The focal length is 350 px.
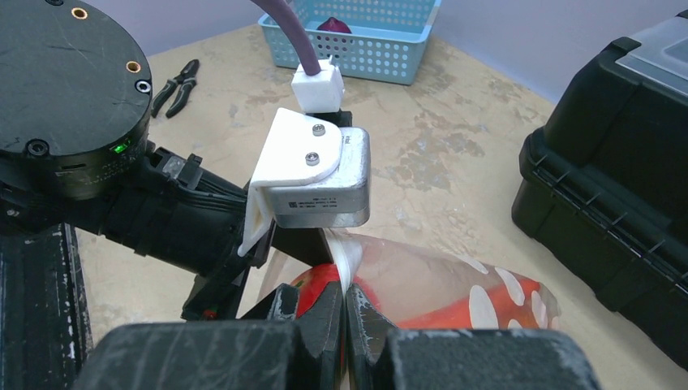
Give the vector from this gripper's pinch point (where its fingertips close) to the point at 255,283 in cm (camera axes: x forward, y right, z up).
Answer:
(24.1, -10.1, -5.7)

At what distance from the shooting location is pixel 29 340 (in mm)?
354

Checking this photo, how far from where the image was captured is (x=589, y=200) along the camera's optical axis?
0.980ft

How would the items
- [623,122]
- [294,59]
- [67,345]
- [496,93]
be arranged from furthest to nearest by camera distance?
[294,59], [496,93], [67,345], [623,122]

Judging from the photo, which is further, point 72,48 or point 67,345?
point 67,345

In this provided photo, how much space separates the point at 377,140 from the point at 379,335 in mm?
463

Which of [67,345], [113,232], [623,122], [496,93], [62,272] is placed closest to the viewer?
[113,232]

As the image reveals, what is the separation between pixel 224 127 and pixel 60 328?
336mm

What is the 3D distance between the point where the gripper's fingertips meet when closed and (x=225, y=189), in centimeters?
9.2

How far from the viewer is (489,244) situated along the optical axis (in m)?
0.408

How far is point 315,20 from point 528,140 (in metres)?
0.598

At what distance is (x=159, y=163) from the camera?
179 mm

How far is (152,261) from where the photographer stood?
41.2cm

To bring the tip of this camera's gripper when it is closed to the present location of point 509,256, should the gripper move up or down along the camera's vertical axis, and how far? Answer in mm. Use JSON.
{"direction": "down", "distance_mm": 29}

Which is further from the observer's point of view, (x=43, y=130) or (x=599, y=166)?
(x=599, y=166)

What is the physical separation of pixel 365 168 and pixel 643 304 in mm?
332

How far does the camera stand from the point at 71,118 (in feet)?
0.357

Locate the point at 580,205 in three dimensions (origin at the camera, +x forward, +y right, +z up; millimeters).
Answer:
(305, 201, -5)

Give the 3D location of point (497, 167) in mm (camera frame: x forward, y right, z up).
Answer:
(485, 204, 43)

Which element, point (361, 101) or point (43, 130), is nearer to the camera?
point (43, 130)

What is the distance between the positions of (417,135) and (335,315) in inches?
18.36

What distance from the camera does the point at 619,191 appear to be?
11.32 inches

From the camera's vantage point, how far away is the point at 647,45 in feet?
0.917

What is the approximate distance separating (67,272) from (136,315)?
113 mm

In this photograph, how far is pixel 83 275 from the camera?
1.326 ft

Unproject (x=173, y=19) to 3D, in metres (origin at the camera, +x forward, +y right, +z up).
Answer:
(0.721, -0.366, 0.371)

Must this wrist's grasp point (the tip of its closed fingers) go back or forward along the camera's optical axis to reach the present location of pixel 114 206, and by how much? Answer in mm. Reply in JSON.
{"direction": "forward", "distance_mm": 21}
